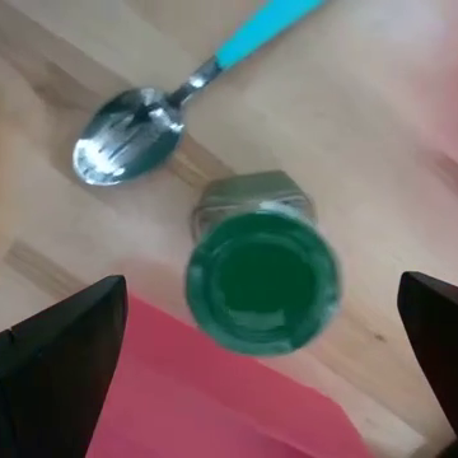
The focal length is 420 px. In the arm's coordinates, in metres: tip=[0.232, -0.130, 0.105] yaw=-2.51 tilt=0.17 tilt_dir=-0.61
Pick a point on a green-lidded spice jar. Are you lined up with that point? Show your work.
Green-lidded spice jar: at (261, 275)
Where the gripper would land: (272, 284)
Offset right in the picture ≈ -0.003 m
Offset up in the picture ≈ 0.002 m
Picture right, in the arm's axes = (cos(yaw), sin(yaw)) = (cos(-2.51), sin(-2.51)) = (-0.807, -0.590)
Picture up, in the arm's axes = (-sin(yaw), cos(yaw)) = (0.590, -0.807)
Move = offset right × picture right + offset up × picture up = -0.003 × (-0.807, -0.590) + 0.002 × (0.590, -0.807) = (0.004, 0.000) m
New position = tip + move = (0.232, -0.130) + (0.004, 0.000) = (0.236, -0.130) m
Distance to move = √(0.004² + 0.000²) = 0.004 m
Lined up (within 0.02 m)? 0.004 < 0.02, so yes
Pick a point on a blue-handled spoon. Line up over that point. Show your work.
Blue-handled spoon: at (172, 103)
Where the gripper would land: (272, 284)
Offset right in the picture ≈ -0.047 m
Offset up in the picture ≈ 0.058 m
Picture right, in the arm's axes = (cos(yaw), sin(yaw)) = (cos(-2.51), sin(-2.51)) = (-0.807, -0.590)
Picture up, in the arm's axes = (-sin(yaw), cos(yaw)) = (0.590, -0.807)
Move = offset right × picture right + offset up × picture up = -0.047 × (-0.807, -0.590) + 0.058 × (0.590, -0.807) = (0.072, -0.019) m
New position = tip + move = (0.232, -0.130) + (0.072, -0.019) = (0.304, -0.149) m
Distance to move = √(0.072² + (-0.019)²) = 0.074 m
Lined up before moving (within 0.02 m)? 0.074 ≥ 0.02, so no
